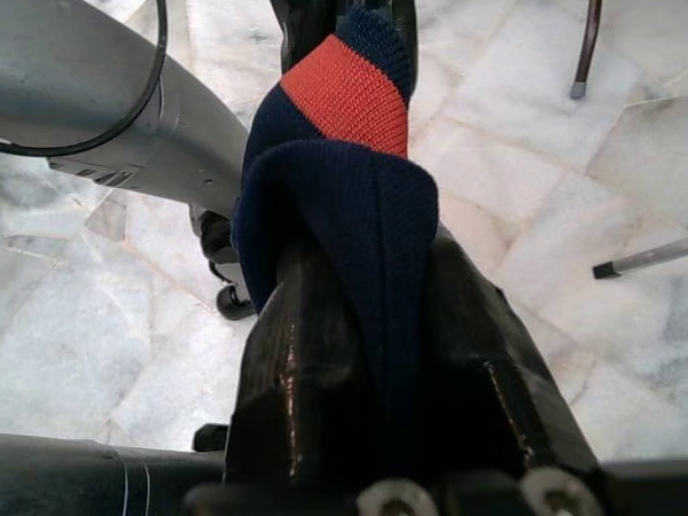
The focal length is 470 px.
the spot at [33, 205] depth estimate	0.955 metres.
the spot at [10, 185] camera depth	0.977 metres.
camera range to the spot at [654, 275]	0.761 metres.
the spot at [219, 388] camera range	0.786 metres.
the spot at [677, 44] or the spot at [108, 166] in front	The spot at [108, 166].
the spot at [40, 67] depth value	0.214 metres.
real distance the spot at [40, 67] to the spot at [654, 275]	0.864 metres.
